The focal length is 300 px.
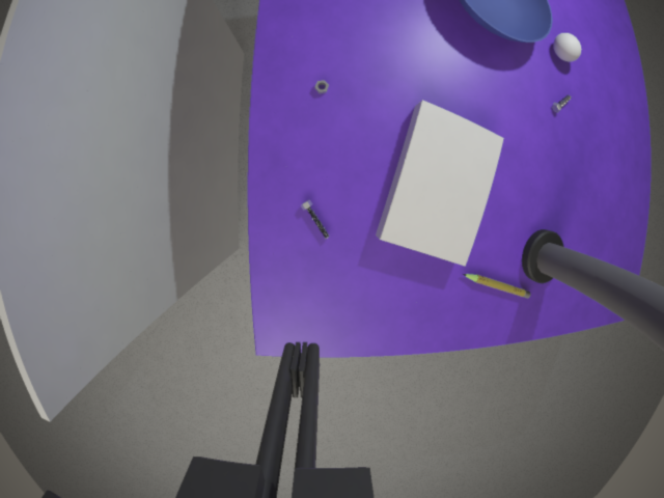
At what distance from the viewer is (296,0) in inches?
12.92

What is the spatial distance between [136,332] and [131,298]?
0.222 feet

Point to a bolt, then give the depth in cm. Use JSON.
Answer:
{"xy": [314, 218], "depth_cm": 38.9}

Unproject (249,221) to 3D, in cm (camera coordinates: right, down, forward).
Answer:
(-11.2, -3.7, 39.5)

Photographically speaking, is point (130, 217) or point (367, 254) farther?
point (130, 217)

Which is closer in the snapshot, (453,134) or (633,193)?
(453,134)

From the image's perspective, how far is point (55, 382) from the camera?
0.242 m

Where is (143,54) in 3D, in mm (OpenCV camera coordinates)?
(-359, -371, 407)

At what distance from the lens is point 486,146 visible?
0.353 meters

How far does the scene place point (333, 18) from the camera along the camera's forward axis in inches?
13.29

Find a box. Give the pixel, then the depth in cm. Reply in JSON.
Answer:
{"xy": [440, 185], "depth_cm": 36.2}

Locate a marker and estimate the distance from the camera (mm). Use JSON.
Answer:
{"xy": [498, 285], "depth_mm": 418}

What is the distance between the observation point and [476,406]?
59.60 inches

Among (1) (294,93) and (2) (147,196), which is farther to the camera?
(2) (147,196)

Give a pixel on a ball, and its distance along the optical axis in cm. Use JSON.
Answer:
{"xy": [566, 47], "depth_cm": 30.8}

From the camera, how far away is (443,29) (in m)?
0.344

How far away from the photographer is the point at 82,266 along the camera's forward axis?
328mm

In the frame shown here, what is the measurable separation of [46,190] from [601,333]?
269.6cm

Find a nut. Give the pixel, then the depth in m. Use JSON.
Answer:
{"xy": [324, 83], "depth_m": 0.354}

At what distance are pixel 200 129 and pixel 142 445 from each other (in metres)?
2.143

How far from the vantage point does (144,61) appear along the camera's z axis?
1.369 feet

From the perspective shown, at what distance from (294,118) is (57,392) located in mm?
491
